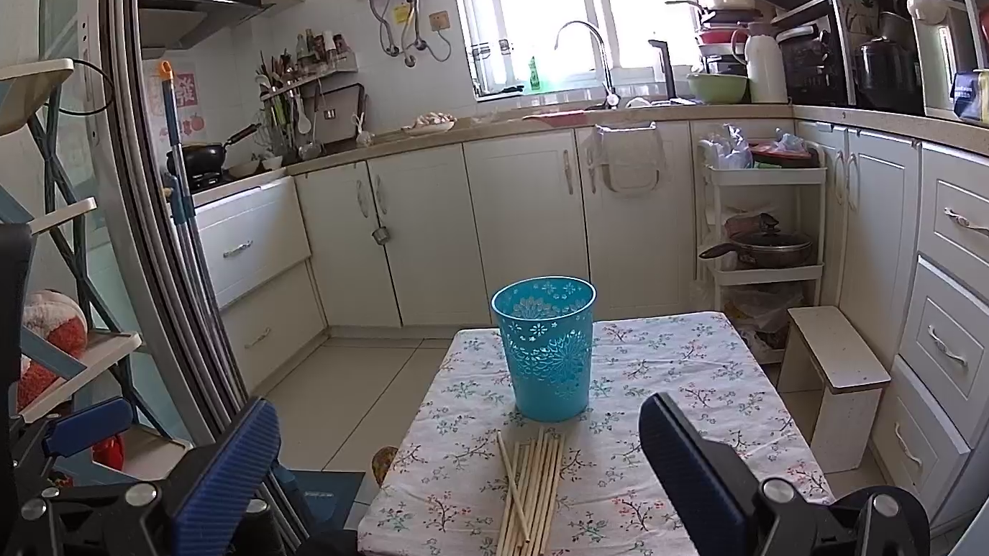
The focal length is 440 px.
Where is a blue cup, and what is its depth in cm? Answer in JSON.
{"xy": [546, 347], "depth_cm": 50.1}
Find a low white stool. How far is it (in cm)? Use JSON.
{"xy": [833, 379], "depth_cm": 64.8}
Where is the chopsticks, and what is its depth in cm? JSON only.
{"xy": [531, 498], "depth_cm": 42.0}
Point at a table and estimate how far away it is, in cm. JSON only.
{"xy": [629, 491], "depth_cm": 40.2}
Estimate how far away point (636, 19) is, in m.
1.58
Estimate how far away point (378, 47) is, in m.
1.87
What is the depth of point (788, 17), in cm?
105.2
